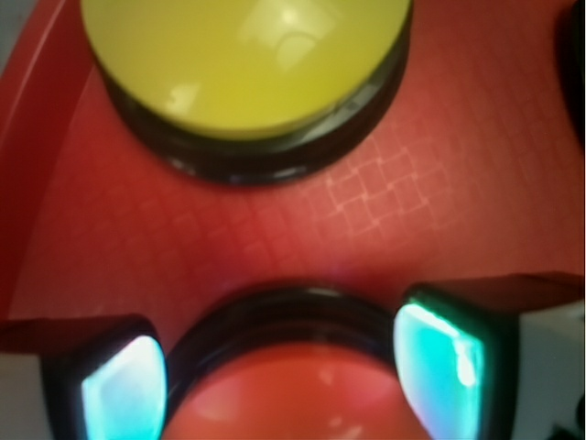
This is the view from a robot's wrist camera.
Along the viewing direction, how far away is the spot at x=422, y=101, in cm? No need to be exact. It's roughly 8 cm from the lens.
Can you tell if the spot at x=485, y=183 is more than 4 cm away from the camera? yes
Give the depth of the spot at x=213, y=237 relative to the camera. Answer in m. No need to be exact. Roughly 0.08 m.
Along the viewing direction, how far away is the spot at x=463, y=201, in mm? 84 mm from the camera.
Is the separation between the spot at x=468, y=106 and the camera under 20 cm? yes
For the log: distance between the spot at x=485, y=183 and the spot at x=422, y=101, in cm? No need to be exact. The distance is about 3 cm.
